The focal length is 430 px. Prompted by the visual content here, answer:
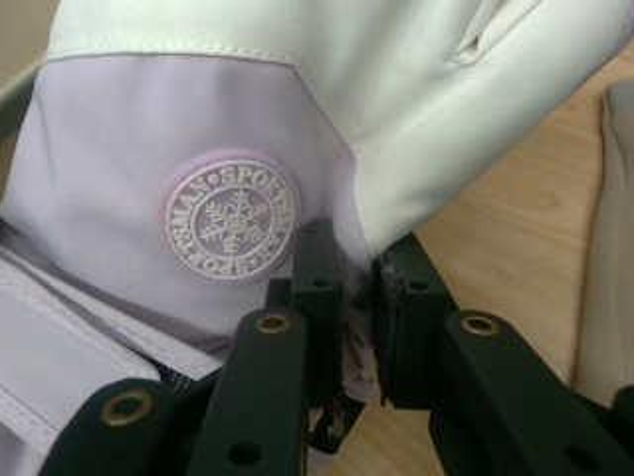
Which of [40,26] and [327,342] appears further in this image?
[40,26]

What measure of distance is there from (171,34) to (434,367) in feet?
0.252

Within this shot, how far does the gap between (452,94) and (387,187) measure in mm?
22

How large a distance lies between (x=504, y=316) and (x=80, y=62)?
0.617 feet

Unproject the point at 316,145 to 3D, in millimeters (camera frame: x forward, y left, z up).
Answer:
(89, 0, 19)

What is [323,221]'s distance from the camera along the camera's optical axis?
96mm

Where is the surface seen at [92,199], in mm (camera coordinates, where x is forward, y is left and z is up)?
(85, 45, 8)

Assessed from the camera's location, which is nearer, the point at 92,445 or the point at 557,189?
the point at 92,445

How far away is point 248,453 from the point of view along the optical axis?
0.158ft

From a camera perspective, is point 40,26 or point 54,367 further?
point 40,26

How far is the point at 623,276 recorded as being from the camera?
0.643ft

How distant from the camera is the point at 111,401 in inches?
2.22

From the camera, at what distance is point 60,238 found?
0.087m

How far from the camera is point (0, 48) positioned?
33.7cm

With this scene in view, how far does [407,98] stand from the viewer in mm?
86

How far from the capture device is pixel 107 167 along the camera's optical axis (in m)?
0.083

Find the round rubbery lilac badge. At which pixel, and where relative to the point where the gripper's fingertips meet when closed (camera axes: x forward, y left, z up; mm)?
(230, 219), offset (-25, 24, 10)
